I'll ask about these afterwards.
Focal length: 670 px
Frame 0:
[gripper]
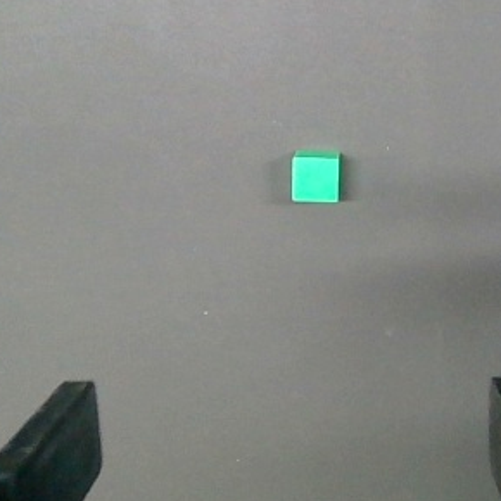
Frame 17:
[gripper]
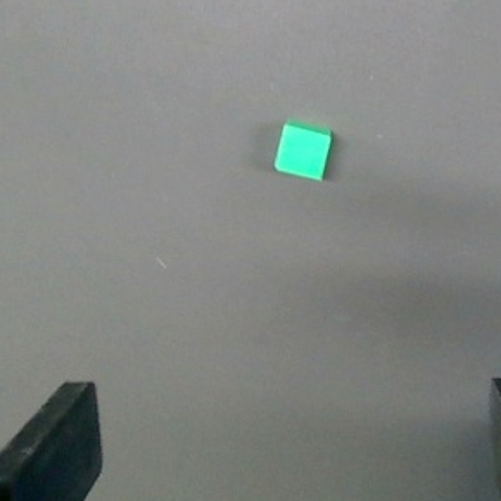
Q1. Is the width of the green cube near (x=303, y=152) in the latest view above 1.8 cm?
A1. Yes

